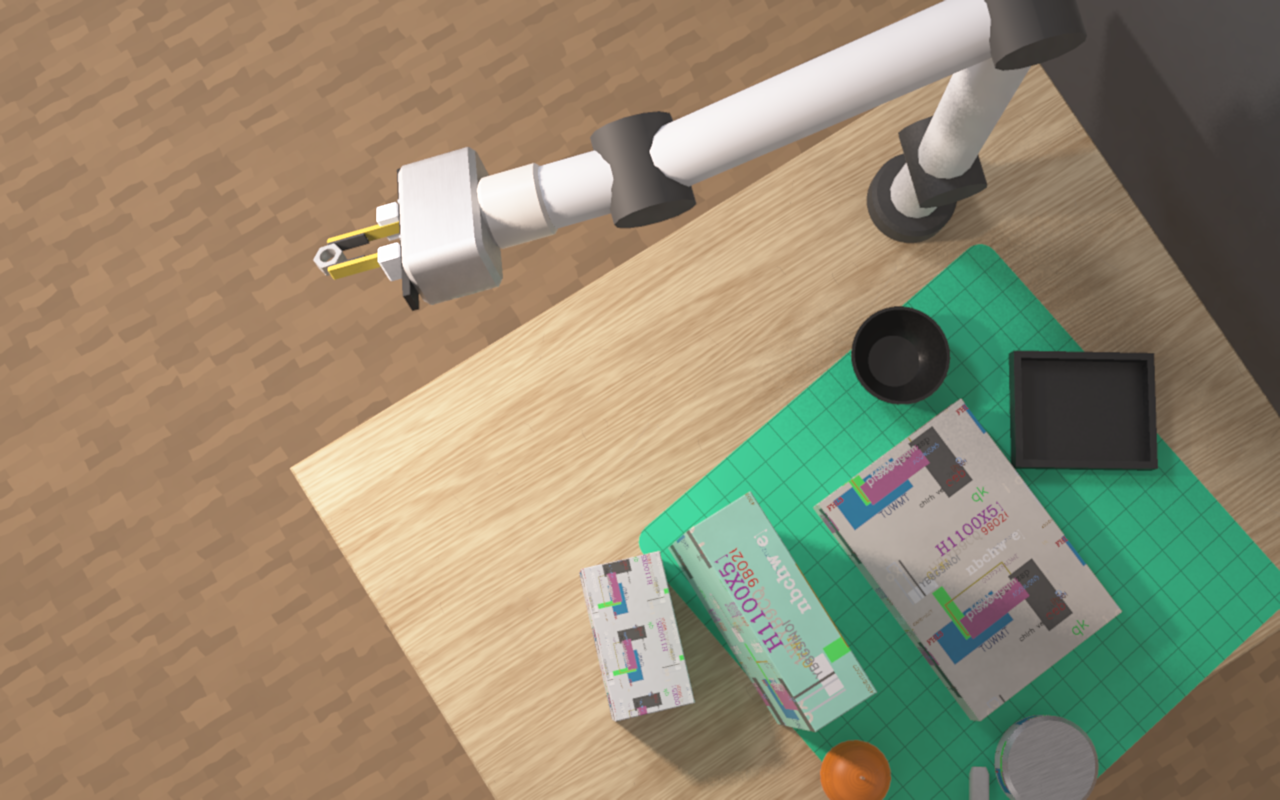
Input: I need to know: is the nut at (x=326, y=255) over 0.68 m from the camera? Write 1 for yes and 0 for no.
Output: 1
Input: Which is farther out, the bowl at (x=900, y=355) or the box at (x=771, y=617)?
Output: bowl
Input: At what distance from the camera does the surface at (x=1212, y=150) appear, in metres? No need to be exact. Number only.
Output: 1.8
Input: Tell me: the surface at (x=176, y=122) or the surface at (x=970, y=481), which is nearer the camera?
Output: surface at (x=970, y=481)
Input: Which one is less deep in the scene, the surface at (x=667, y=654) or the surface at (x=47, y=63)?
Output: surface at (x=667, y=654)
